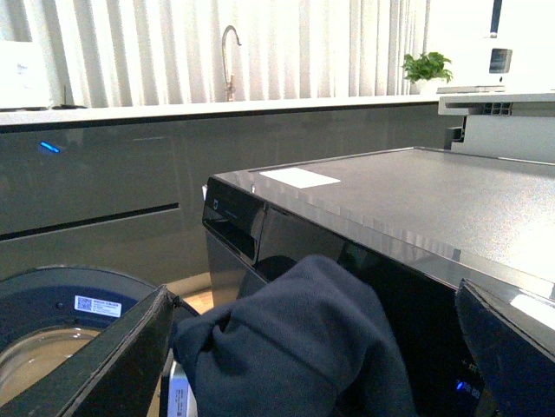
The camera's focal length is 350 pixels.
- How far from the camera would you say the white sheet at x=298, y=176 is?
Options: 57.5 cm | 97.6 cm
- 57.5 cm
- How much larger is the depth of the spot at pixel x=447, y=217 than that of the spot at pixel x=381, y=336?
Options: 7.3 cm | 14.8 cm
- 14.8 cm
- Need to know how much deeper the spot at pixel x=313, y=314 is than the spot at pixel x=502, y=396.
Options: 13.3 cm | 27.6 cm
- 13.3 cm
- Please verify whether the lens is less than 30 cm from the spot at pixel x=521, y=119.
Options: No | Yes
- No
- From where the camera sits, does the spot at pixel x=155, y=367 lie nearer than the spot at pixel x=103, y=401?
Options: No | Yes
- No
